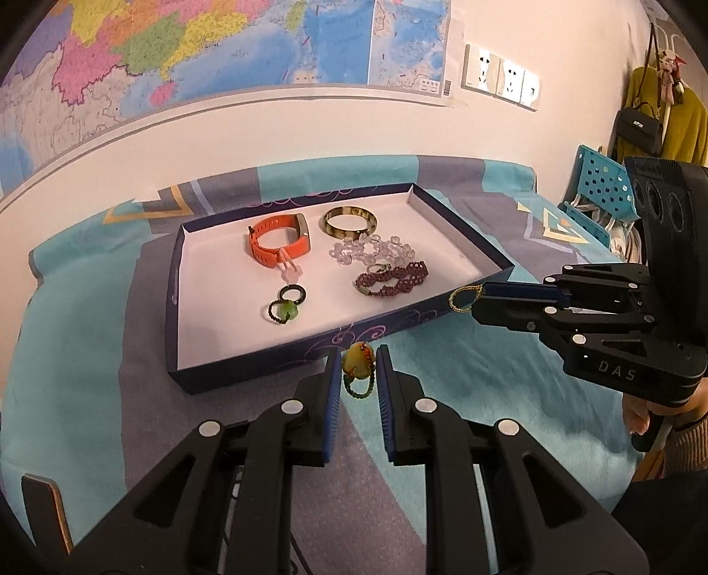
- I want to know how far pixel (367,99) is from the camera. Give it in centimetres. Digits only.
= 32.4
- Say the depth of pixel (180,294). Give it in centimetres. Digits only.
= 20.9
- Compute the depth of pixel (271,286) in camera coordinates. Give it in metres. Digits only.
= 0.228
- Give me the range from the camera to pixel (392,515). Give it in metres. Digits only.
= 0.111
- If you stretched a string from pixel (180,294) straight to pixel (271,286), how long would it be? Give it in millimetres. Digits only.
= 87
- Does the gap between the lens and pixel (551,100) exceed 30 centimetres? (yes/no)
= Yes
